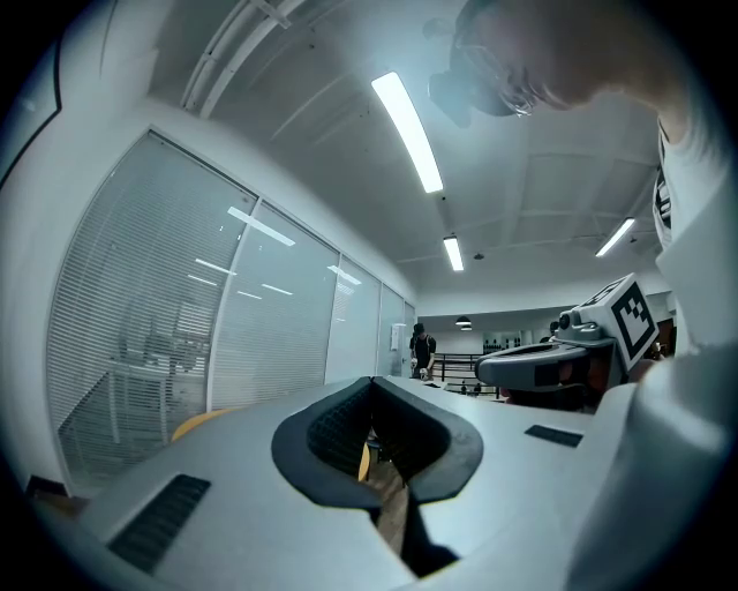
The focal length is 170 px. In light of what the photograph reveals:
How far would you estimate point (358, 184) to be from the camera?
2561 mm

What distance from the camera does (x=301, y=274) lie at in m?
1.724

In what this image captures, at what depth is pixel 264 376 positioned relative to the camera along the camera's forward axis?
1.254 meters

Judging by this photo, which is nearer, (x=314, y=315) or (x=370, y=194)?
(x=314, y=315)

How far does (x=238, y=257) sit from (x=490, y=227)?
4.366 m

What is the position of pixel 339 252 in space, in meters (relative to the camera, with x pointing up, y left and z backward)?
(0.576, 0.375, -2.261)

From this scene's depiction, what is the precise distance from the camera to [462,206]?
284.0 centimetres

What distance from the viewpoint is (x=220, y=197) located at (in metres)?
1.018

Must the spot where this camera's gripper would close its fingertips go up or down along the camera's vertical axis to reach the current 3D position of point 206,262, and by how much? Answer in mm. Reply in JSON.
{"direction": "up", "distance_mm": 287}

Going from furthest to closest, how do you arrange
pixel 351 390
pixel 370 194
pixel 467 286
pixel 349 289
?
pixel 467 286 > pixel 370 194 > pixel 349 289 > pixel 351 390

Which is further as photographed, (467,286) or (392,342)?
(467,286)

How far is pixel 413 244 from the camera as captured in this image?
3.942 metres

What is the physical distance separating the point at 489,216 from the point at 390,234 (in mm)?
2120

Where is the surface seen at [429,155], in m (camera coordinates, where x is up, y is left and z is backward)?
(1.350, -0.593, -1.357)

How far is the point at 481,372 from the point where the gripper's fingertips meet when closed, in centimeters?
12.8

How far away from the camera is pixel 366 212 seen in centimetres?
294.8

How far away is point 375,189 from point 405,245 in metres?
1.667

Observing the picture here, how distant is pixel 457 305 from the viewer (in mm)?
4376

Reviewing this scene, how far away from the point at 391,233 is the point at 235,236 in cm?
307.9

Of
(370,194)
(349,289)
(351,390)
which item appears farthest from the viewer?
(370,194)

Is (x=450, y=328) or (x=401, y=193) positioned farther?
(x=450, y=328)

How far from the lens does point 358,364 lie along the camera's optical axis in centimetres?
238.4

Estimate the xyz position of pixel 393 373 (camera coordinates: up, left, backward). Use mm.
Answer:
(-1568, -522, -3304)

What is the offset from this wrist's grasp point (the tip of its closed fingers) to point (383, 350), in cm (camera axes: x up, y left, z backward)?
(-92.9, -27.1, -291.2)

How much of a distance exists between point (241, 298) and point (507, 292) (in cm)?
530.0

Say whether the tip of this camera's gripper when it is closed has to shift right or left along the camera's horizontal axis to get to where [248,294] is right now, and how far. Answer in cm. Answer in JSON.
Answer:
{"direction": "left", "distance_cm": 96.3}

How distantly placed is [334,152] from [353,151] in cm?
28.4
